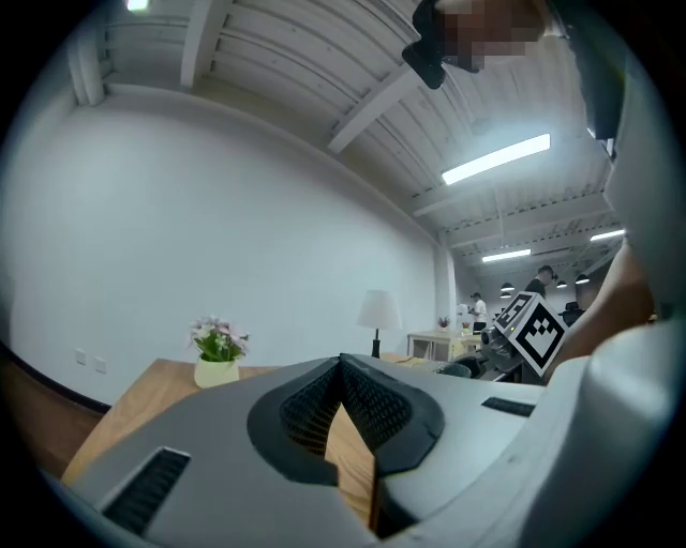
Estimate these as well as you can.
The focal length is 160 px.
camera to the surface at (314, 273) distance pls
1215 mm
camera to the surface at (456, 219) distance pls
2391 mm
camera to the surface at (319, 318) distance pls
1195 mm
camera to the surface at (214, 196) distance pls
861 mm
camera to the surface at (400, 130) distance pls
1186 mm
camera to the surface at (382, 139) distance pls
1325 mm
